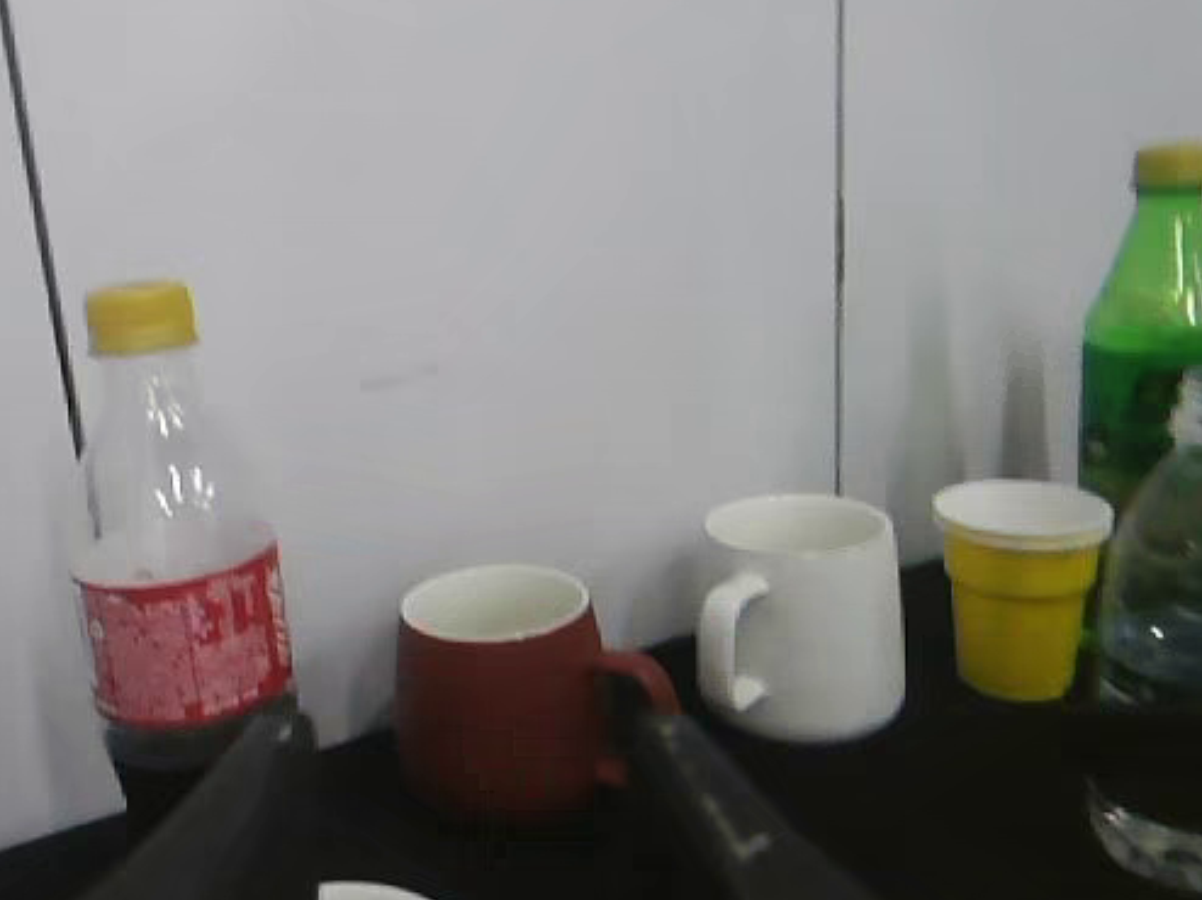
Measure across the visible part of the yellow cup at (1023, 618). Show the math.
Actual size ≈ 10.5 cm
Opposite edges: (1023, 480), (1023, 701)
Size in pixels = 701 − 480 = 221 px
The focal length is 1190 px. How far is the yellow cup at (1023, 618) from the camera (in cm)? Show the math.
Depth = focal length × actual size / size in pixels = 1190 × 10.5 / 221 = 56.5 cm
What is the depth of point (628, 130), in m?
0.562
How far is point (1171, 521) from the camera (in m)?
0.358
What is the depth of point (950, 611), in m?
0.637
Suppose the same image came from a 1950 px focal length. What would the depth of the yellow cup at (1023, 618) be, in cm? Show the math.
Depth = focal length × actual size / size in pixels = 1950 × 10.5 / 221 = 92.6 cm
